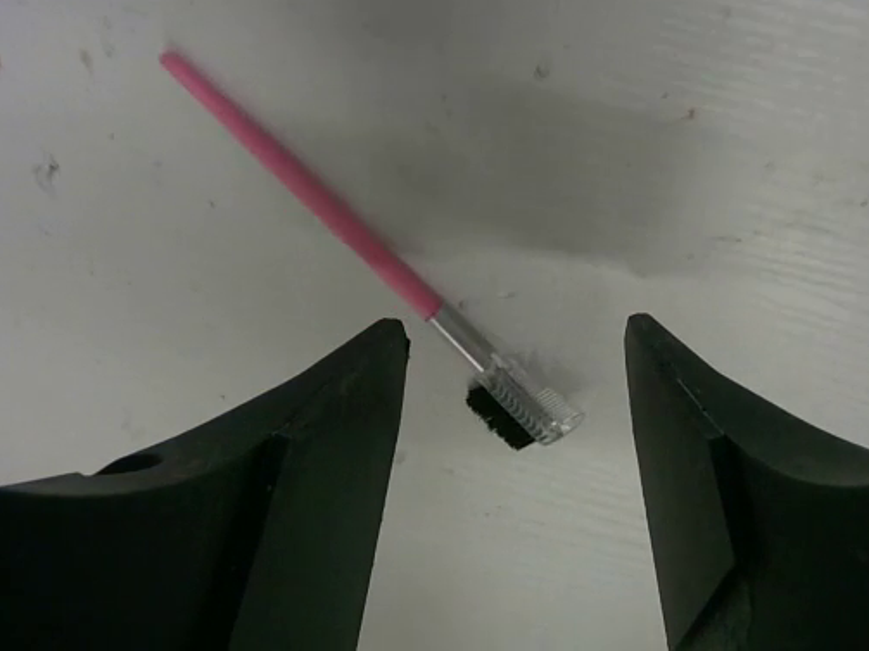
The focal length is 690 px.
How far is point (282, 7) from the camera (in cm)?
14.1
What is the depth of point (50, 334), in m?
0.192
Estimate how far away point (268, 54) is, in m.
0.147
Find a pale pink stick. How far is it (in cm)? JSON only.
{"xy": [303, 183], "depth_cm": 15.9}
